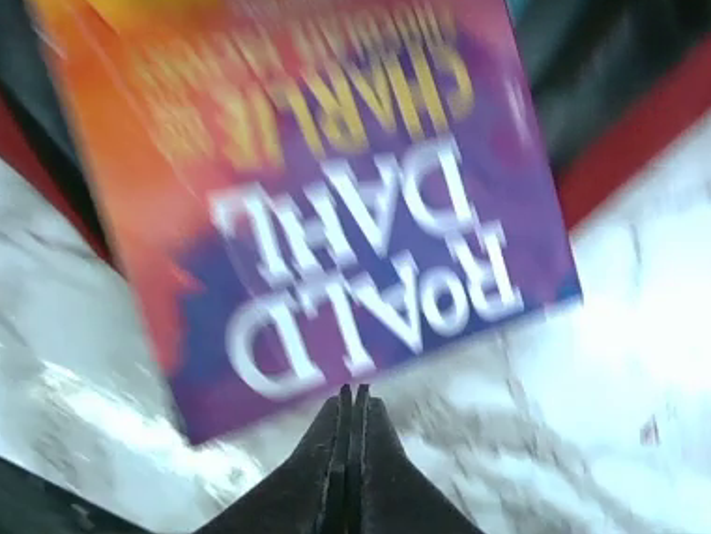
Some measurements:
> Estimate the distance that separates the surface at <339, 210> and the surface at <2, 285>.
5.6 inches
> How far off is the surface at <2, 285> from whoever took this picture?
10.5 inches
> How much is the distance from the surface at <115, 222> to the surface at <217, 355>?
1.6 inches
